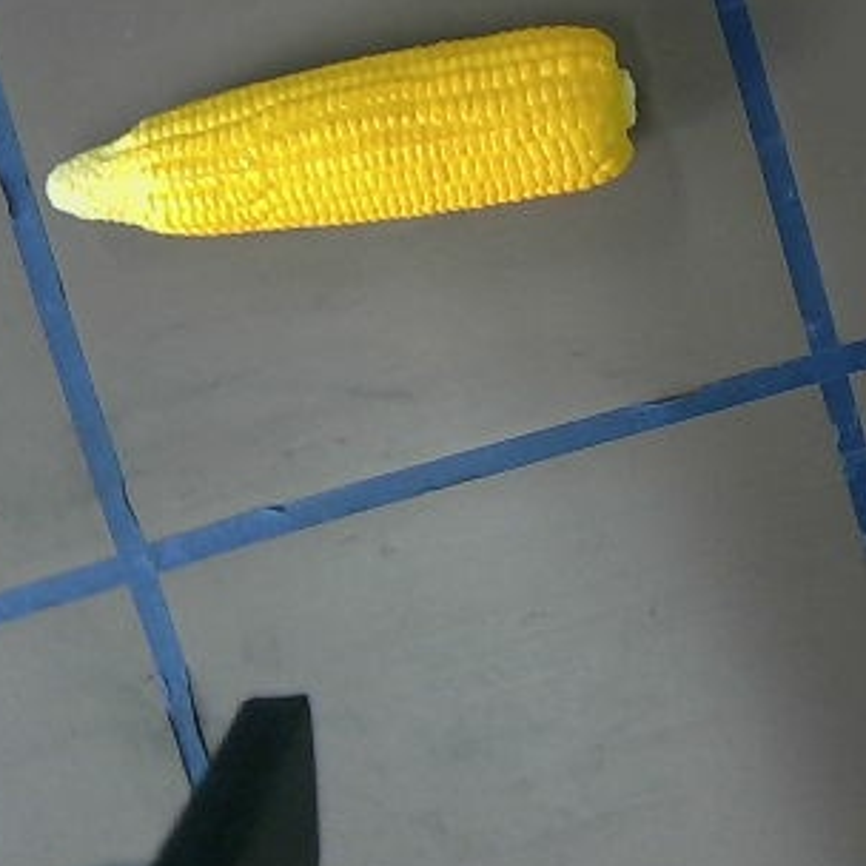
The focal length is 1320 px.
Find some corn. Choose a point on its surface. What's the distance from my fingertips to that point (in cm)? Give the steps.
Where the fingertips would meet: at (705, 720), depth ≈ 16.0 cm
Corn: at (502, 115), depth ≈ 38.2 cm
Ahead = object depth - fingertip depth = 38.2 - 16.0 = 22.2 cm
Right of the fingertips ≈ -4.2 cm
Down from the fingertips ≈ -9.5 cm
Straight-line distance = √(ahead² + right² + down²) = √(22.2² + (-4.2)² + (-9.5)²) = 24.5 cm
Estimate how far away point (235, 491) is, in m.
0.436
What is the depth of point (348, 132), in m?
0.384
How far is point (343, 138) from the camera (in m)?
0.385
